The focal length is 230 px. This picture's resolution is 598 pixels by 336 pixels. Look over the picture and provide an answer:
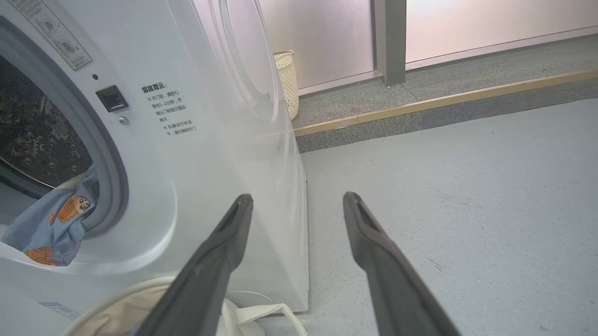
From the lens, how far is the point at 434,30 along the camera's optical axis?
101.3cm

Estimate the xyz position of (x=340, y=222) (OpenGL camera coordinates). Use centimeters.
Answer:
(12.1, -15.7, -64.9)

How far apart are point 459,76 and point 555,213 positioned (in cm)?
67.0

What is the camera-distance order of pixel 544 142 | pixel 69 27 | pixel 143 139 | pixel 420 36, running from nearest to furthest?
pixel 69 27, pixel 143 139, pixel 544 142, pixel 420 36

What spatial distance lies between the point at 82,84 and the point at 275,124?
0.300m

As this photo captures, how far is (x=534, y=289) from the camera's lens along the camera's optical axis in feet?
1.329

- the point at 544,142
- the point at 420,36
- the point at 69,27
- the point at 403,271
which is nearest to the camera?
the point at 403,271

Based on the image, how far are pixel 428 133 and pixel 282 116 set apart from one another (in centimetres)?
64.0

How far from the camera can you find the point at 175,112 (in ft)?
0.679

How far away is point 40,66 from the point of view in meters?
0.199

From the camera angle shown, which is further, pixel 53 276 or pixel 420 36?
pixel 420 36

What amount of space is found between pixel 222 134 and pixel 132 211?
200 millimetres

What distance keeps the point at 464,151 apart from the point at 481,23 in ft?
2.211

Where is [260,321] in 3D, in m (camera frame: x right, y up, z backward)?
(-0.075, -0.319, -0.470)

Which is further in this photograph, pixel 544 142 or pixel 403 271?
pixel 544 142

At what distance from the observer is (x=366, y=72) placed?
3.829 feet

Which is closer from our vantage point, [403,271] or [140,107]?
[403,271]

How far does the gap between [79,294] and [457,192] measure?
90.3cm

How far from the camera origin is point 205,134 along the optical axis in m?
0.220

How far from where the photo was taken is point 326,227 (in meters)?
0.647

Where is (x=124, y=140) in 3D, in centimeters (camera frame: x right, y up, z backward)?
(-18.5, 2.8, -24.7)

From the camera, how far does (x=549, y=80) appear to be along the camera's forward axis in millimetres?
785

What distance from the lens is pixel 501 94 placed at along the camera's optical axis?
829mm
